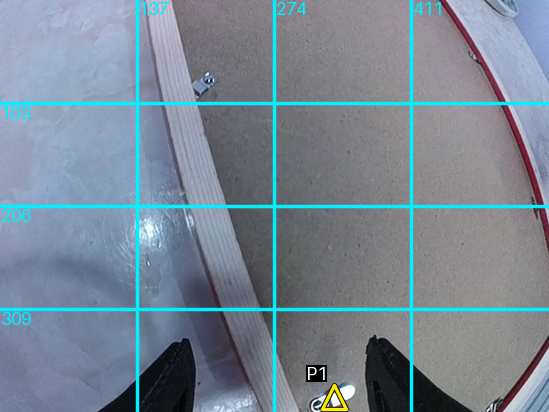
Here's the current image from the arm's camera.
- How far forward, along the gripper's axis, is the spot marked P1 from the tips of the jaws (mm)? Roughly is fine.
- Along the tool axis, the spot marked P1 sits beyond the tool tip by 12 millimetres.
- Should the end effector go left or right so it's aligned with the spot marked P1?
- To bring the tool in line with the spot marked P1, nudge it right.
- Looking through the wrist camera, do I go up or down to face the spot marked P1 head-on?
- For pointing at the spot marked P1, the required shift in the wrist image is down.
